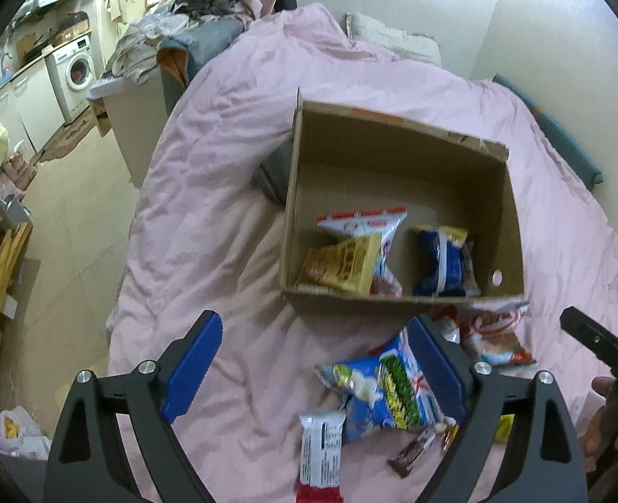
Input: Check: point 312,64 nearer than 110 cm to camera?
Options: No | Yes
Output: Yes
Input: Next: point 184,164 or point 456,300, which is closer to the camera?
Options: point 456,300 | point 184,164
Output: point 456,300
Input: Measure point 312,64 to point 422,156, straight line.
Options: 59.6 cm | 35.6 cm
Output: 59.6 cm
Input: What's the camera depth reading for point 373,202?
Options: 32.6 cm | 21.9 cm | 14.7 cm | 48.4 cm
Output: 32.6 cm
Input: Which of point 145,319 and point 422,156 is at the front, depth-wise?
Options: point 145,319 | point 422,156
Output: point 145,319
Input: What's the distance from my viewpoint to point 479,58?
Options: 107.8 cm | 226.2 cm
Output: 107.8 cm
